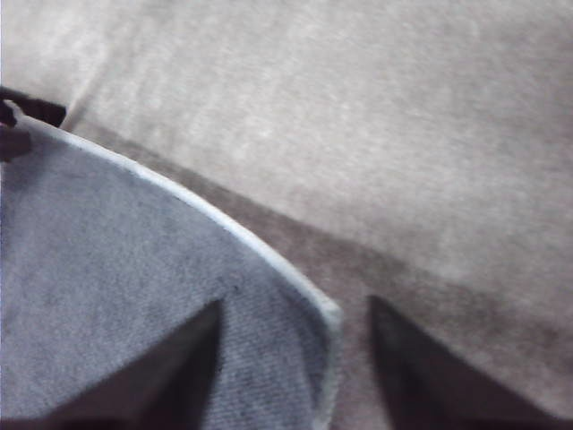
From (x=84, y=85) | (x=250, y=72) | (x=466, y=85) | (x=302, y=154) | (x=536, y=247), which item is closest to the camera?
(x=536, y=247)

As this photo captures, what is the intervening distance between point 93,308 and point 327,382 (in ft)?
0.395

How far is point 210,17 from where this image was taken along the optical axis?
0.684 ft

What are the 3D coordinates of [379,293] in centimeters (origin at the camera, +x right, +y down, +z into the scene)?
(2.8, 2.6, 13.2)

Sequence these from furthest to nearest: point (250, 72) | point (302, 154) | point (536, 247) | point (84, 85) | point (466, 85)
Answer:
point (84, 85) → point (250, 72) → point (302, 154) → point (466, 85) → point (536, 247)

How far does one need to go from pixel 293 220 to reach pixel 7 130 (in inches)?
6.66

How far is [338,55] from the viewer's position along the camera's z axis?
165mm

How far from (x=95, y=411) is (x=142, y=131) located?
16.6 cm

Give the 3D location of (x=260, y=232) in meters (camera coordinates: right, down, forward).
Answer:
(-0.013, 0.007, 0.159)

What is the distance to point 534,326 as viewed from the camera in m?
0.110

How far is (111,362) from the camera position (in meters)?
0.175

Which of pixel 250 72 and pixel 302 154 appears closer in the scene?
pixel 302 154

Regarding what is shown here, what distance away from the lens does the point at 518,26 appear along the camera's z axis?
0.134 metres

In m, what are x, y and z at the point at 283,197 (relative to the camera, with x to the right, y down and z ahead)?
(-0.004, -0.006, 0.158)

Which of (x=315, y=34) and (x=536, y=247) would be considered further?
(x=315, y=34)

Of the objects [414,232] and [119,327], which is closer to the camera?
[414,232]

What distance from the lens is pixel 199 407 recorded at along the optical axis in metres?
0.100

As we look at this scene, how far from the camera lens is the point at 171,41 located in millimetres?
218

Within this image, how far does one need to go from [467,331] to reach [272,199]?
8.3 cm

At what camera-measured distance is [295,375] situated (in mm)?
135

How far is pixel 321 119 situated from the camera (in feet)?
0.525

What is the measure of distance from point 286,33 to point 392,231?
10.4 cm

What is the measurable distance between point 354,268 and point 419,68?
0.076 m
